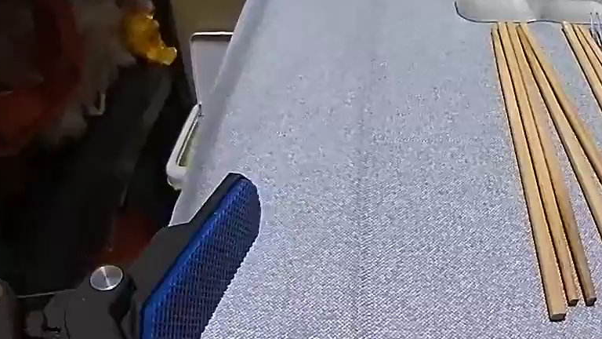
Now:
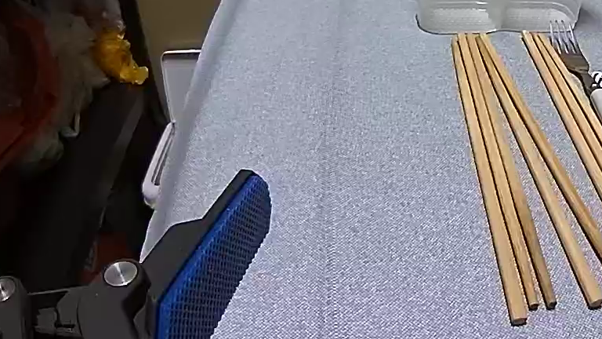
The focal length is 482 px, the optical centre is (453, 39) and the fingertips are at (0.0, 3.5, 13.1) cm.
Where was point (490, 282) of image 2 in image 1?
[529, 276]
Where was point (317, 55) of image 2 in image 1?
[353, 40]
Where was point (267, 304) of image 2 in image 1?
[298, 292]
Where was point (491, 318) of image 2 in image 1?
[529, 313]
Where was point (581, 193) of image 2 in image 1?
out of view
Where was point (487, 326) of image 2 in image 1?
[525, 321]
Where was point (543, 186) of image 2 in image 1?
[584, 179]
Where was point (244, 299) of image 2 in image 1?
[272, 286]
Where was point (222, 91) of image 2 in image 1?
[253, 74]
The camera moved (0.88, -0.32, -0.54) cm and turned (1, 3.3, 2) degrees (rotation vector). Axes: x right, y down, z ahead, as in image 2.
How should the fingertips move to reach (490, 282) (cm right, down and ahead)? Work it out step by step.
Match in image 1: (529, 276)
Lens distortion: too large to triangulate
Estimated depth ≈ 19.0 cm
Right of the camera ≈ 1.6 cm
Down from the camera ≈ 10.6 cm
Offset = (right, down, depth) − fingertips = (1.6, 10.6, 19.0) − (0.0, 3.5, 13.1) = (1.6, 7.1, 5.9) cm
Between the fingers? no
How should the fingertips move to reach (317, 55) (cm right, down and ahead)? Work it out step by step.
Match in image 1: (353, 40)
Lens distortion: small
Without the rotation = (353, 40) rotated by (-1, -3.3, -2) degrees = (324, 53)
Shift in x = 324 − 317 = 7 px, too small to triangulate
Estimated depth ≈ 34.9 cm
Right of the camera ≈ -10.1 cm
Down from the camera ≈ 1.2 cm
Offset = (right, down, depth) − fingertips = (-10.1, 1.2, 34.9) − (0.0, 3.5, 13.1) = (-10.1, -2.3, 21.8) cm
Between the fingers? no
